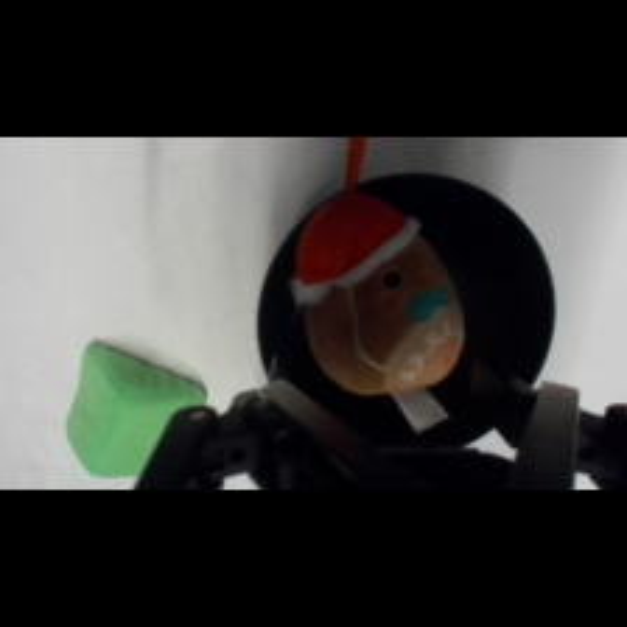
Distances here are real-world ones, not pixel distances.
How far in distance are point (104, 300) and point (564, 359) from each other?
14.29 inches

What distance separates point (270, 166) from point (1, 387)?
0.932ft

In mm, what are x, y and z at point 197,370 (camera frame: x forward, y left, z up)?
(274, 95, -43)

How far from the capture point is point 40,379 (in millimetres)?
278

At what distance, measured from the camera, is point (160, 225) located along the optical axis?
250 mm

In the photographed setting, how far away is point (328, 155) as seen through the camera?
0.24 meters

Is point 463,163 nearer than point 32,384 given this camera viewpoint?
Yes

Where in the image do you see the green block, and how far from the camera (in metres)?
(127, 415), 0.234 metres

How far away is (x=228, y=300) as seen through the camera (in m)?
0.26

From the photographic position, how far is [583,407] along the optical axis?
0.903 ft

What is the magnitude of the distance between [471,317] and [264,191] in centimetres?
17.8

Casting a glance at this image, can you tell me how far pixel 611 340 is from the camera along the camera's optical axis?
10.38 inches

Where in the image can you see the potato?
[382,320]

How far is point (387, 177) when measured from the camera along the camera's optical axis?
0.599 feet

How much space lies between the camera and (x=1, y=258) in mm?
257

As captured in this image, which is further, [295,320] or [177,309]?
[177,309]

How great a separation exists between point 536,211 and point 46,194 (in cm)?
35.6

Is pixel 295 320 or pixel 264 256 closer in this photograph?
pixel 295 320

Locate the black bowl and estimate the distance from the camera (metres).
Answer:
[510, 267], 0.220 metres

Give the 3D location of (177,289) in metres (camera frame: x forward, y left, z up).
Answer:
(0.260, 0.105, 0.022)
